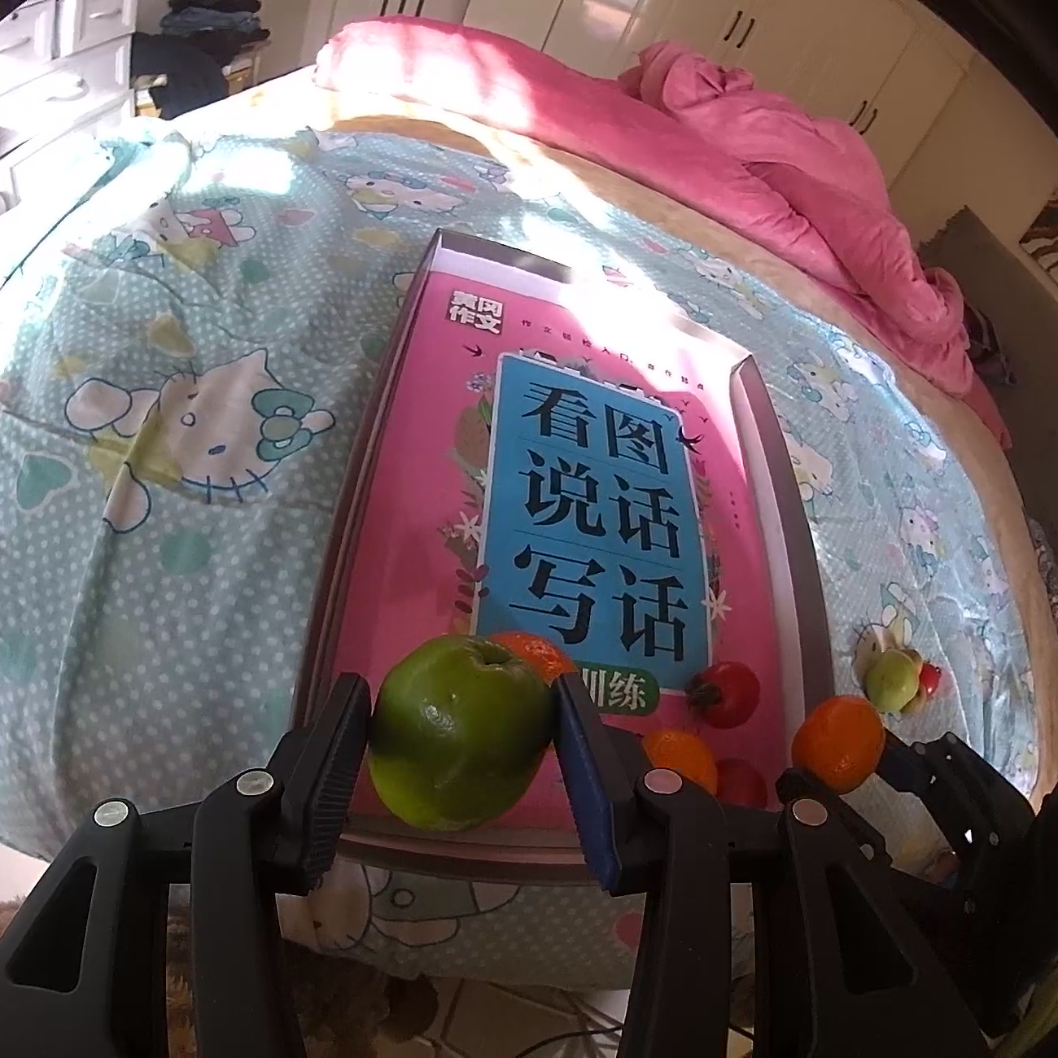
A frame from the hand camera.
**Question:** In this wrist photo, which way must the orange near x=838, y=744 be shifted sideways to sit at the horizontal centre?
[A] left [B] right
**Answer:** A

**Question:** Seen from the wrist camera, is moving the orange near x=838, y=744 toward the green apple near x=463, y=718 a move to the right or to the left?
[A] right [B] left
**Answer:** B

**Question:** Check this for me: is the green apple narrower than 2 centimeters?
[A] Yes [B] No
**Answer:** B

